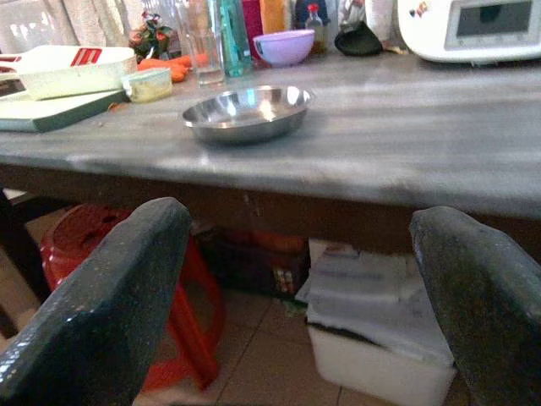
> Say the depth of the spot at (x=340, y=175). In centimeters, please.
The depth is 26.7 cm.
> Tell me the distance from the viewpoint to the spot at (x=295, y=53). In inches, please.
It's 29.3 in away.
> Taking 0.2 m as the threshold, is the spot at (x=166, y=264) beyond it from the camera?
nope
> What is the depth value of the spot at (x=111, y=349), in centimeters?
It's roughly 6.0 cm from the lens.
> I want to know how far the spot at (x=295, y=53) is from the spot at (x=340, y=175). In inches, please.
About 22.1 in, straight-line.
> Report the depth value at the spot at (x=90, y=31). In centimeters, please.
Roughly 111.7 cm from the viewpoint.
